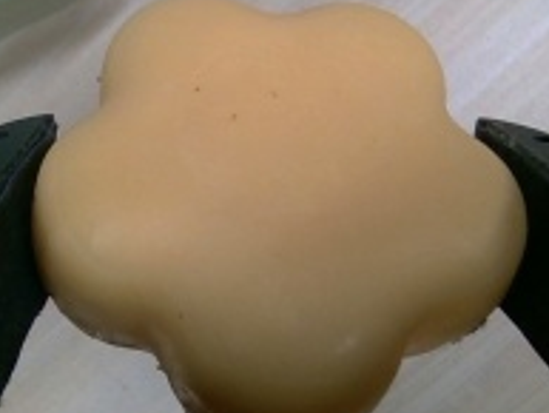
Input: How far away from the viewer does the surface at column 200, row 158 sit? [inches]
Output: 3.2
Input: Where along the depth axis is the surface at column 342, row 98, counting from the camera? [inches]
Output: 3.4
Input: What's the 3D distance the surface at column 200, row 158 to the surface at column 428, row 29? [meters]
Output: 0.123
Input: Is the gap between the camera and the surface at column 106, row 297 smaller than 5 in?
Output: Yes
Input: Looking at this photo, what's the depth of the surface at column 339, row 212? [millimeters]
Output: 77
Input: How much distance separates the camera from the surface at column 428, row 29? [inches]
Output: 7.1
